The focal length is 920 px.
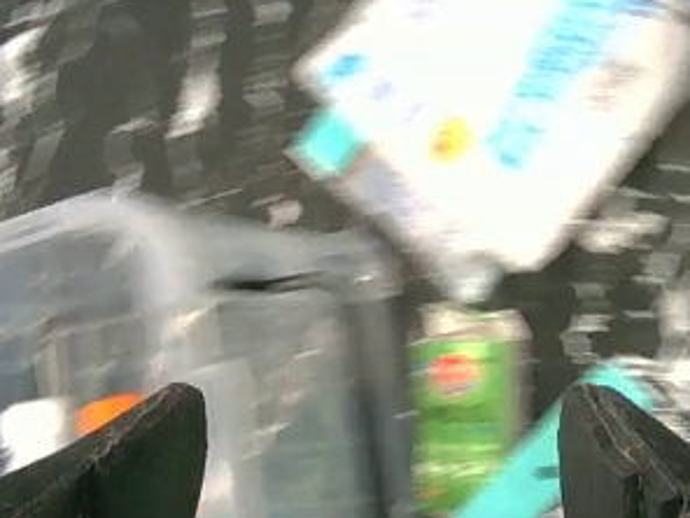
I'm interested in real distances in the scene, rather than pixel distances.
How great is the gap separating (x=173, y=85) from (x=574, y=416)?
31.5 centimetres

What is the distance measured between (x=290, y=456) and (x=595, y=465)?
0.500 feet

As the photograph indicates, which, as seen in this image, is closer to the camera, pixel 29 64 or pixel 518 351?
pixel 518 351

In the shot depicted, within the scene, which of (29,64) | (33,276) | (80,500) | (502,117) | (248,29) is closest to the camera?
(80,500)

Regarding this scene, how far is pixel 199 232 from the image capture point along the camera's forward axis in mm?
257

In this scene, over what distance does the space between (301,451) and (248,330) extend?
1.49 inches

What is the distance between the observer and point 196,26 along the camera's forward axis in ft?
1.322

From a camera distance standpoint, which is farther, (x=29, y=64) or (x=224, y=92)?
(x=29, y=64)

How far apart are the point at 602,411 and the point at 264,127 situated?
27.7cm

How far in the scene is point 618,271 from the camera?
0.293m

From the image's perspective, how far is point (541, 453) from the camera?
0.945ft

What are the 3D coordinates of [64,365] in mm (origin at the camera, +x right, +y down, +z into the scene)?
(-131, 50, 443)

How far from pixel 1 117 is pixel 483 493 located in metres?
0.319

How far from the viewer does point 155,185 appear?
16.30 inches

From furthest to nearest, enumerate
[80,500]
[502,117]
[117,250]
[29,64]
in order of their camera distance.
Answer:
[29,64], [502,117], [117,250], [80,500]

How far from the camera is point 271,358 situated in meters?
0.262

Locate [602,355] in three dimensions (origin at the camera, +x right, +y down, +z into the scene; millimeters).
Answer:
(85, 32, 295)

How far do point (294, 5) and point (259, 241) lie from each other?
136mm

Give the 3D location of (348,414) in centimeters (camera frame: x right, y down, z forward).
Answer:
(0.1, 4.6, 27.2)

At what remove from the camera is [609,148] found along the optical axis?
27.5 cm

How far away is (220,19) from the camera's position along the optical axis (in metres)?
0.396

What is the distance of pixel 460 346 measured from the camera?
0.300 meters

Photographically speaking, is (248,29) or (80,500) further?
(248,29)
